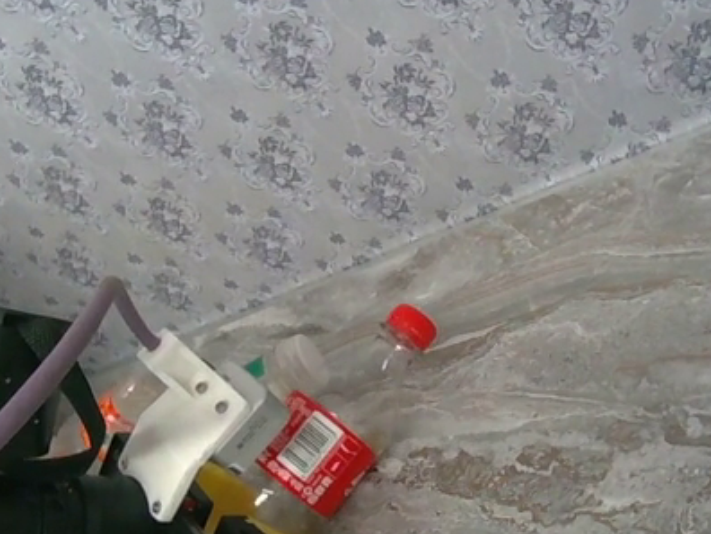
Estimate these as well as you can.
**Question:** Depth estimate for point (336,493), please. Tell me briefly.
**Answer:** About 38 centimeters.

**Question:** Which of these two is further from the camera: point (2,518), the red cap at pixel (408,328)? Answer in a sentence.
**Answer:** The red cap at pixel (408,328) lies farther out.

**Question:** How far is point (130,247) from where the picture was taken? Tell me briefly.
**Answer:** Approximately 62 centimeters.

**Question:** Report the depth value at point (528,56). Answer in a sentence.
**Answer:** I'd say 47 centimeters.

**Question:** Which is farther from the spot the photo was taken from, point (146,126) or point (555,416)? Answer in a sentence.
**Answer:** The more distant is point (146,126).

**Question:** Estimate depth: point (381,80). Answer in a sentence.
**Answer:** It's about 49 centimeters away.

